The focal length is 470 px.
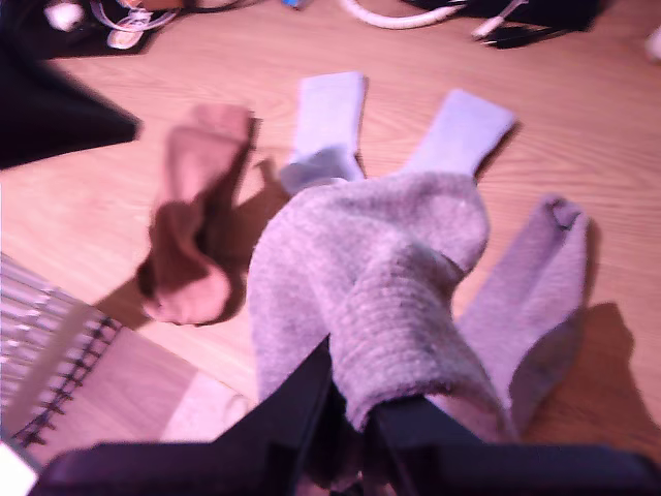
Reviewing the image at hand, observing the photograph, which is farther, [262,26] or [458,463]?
[262,26]

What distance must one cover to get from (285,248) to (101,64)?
2.221 ft

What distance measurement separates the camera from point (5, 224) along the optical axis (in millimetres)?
582

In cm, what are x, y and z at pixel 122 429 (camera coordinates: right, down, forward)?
(-60.8, 50.5, 132.9)

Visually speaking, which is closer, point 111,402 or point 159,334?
point 159,334

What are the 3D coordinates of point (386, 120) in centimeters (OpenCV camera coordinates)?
(5.0, -13.1, 47.0)

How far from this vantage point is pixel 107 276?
1.622ft

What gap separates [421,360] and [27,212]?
0.632 meters

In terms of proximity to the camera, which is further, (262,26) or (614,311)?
(262,26)

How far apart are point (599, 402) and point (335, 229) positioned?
0.273 meters

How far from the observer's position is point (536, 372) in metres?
0.319

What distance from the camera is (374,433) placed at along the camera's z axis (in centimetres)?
9.0

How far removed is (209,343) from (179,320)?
0.111ft

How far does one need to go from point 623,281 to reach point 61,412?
5.140 ft

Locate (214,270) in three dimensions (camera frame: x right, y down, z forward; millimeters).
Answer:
(-110, 17, 418)

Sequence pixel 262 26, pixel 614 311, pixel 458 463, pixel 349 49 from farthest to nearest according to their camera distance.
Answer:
pixel 262 26 > pixel 349 49 > pixel 614 311 > pixel 458 463

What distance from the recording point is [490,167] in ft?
1.349

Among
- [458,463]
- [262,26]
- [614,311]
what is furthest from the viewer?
[262,26]

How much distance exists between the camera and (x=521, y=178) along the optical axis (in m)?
0.398

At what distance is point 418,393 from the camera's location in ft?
0.306

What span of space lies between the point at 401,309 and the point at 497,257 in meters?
0.294

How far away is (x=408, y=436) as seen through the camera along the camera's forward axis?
0.258 feet

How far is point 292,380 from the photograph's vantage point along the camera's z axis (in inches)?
3.95
